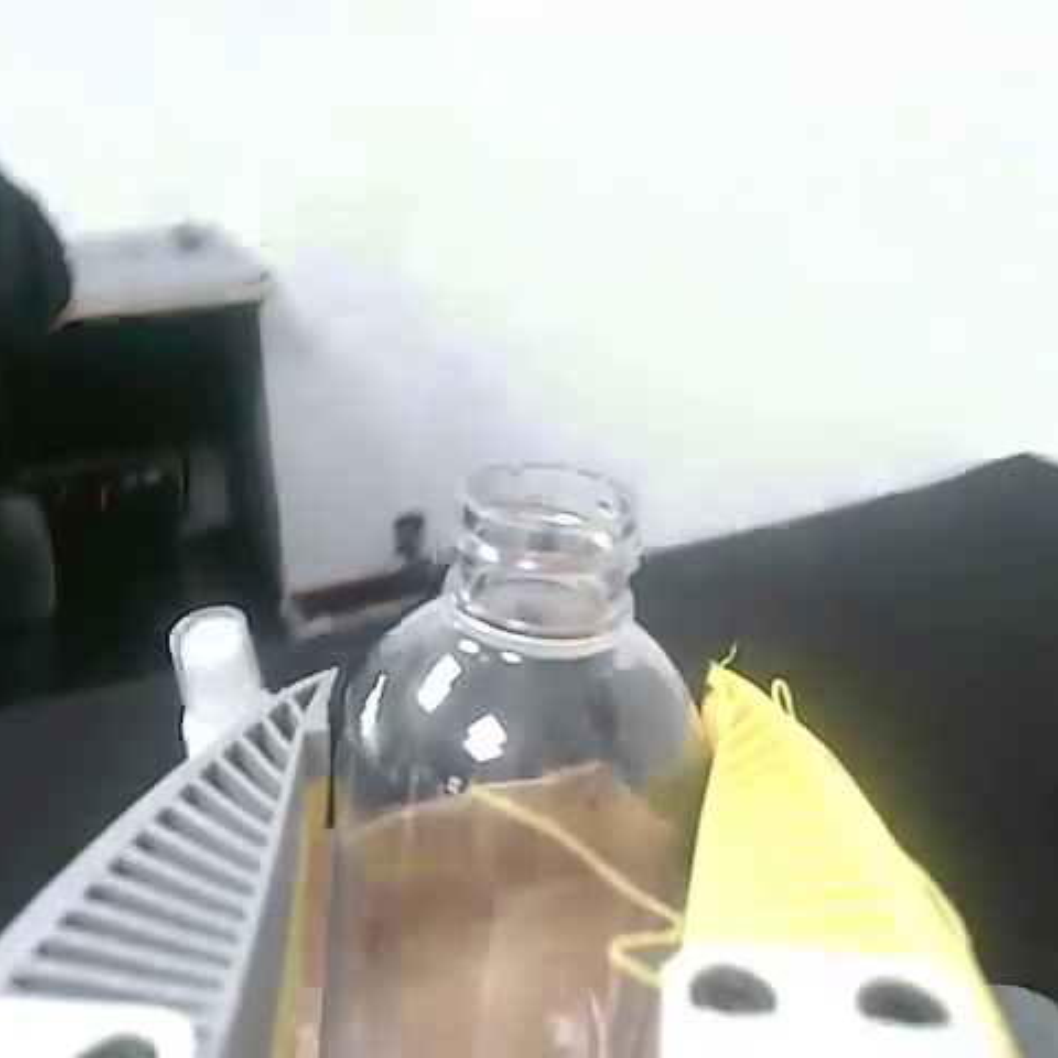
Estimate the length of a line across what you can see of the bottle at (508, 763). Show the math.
Real size ~ 4.2 cm
Edges: (336, 757), (706, 771)
Size in pixels = sqrt((706 - 336)**2 + (771 - 757)**2) = 370 px
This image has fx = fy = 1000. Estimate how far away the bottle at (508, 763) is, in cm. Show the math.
Distance = focal length * real size / size in pixels = 1000 * 4.2 / 370 = 11.4 cm
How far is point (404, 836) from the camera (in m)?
0.107
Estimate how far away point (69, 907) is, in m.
0.083
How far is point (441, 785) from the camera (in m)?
0.105
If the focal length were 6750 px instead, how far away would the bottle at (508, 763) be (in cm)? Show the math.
Distance = focal length * real size / size in pixels = 6750 * 4.2 / 370 = 76.6 cm
